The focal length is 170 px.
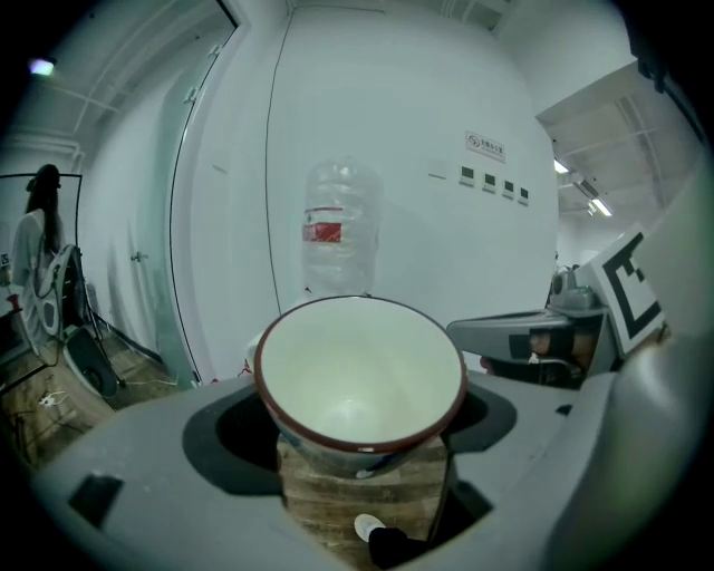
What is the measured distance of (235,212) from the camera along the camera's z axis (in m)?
0.643

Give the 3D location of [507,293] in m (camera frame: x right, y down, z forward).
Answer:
(0.858, 0.049, 0.776)

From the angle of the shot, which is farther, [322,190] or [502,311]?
[502,311]

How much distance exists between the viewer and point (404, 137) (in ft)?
1.973

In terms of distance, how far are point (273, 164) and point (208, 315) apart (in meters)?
0.734

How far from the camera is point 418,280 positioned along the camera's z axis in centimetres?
75.3

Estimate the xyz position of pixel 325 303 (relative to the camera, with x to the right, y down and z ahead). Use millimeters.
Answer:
(-19, 11, 96)

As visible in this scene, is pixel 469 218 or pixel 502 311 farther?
pixel 502 311

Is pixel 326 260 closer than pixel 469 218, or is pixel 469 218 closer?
pixel 326 260

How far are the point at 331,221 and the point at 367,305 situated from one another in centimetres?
41.4

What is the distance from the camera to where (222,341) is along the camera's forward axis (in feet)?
2.227

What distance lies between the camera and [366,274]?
0.546m

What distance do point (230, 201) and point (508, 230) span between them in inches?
55.28

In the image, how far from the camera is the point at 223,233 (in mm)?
650

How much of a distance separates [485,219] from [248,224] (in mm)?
1134

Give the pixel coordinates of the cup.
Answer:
(359, 380)

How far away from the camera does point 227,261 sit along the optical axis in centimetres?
68.9

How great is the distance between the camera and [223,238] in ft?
2.146
